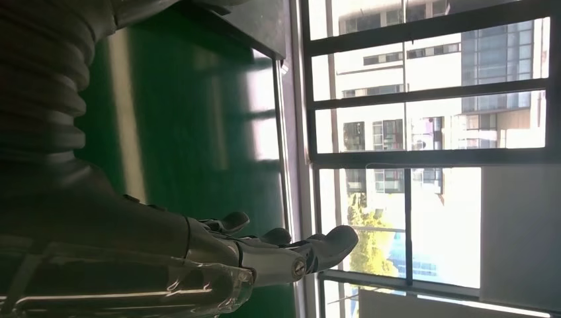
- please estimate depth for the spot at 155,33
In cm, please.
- The depth is 49.1 centimetres.
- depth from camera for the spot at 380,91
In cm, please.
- Looks like 247.9 centimetres.
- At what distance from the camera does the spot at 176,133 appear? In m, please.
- It's about 0.547 metres away.
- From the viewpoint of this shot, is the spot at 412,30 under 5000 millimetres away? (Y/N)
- Y.
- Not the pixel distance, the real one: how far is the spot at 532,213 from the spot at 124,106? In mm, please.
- Estimated: 2539 millimetres.
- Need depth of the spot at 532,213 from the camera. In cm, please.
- About 195.2 centimetres.
